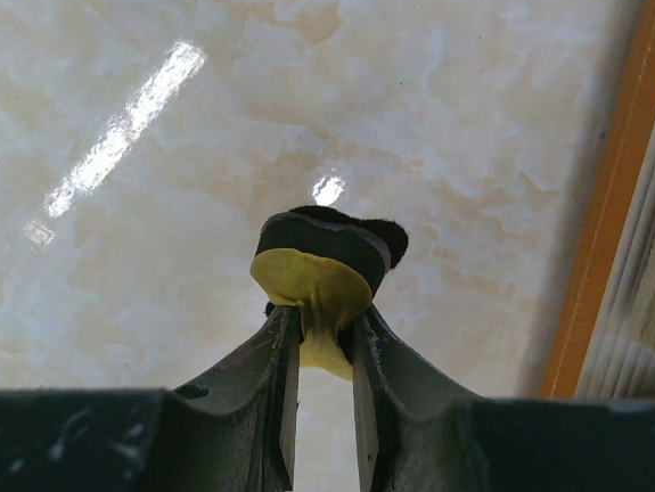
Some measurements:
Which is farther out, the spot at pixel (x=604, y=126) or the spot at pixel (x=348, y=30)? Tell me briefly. the spot at pixel (x=604, y=126)
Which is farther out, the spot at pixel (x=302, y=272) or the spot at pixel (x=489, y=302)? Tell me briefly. the spot at pixel (x=489, y=302)
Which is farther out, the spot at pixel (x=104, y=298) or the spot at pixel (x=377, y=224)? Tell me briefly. the spot at pixel (x=104, y=298)
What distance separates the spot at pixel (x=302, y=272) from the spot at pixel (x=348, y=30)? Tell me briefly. My estimate is 4.9 inches.
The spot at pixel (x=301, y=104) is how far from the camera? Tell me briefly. 7.8 inches or so.
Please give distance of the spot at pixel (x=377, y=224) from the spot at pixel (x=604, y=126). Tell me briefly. I get 6.7 inches.
